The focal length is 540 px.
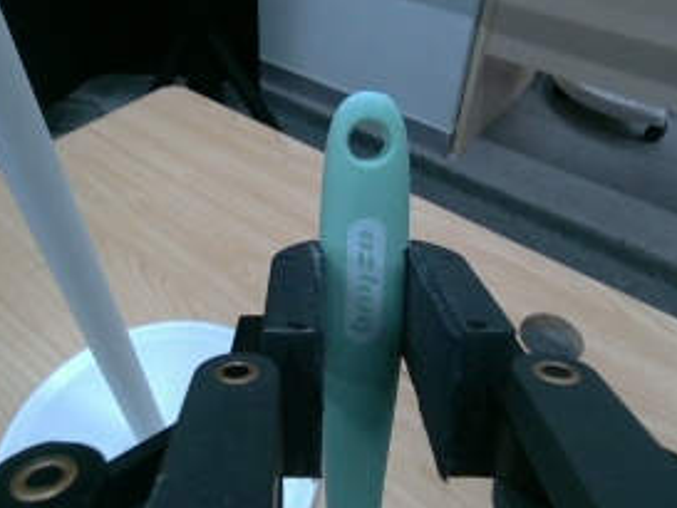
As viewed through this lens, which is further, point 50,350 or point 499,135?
point 499,135

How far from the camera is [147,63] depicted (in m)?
1.793

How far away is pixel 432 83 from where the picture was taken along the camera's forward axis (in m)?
1.528

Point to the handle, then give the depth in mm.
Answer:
(363, 263), 100 mm

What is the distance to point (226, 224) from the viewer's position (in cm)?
51.2

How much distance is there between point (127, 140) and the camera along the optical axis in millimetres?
605

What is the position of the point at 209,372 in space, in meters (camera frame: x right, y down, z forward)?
(-0.017, 0.015, 0.069)

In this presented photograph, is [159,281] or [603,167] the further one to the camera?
[603,167]

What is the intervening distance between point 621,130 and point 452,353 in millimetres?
1975

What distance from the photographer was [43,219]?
0.614 feet

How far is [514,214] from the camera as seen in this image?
1.486m

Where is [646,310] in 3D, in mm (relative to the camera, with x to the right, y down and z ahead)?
(256, 48, 459)

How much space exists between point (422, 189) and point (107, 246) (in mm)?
1164

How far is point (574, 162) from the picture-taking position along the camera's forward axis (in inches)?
64.53

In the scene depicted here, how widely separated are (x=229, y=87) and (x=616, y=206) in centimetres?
119.4

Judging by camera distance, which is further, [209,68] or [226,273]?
[209,68]

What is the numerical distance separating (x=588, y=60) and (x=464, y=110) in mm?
345

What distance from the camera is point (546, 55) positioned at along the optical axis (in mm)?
1328
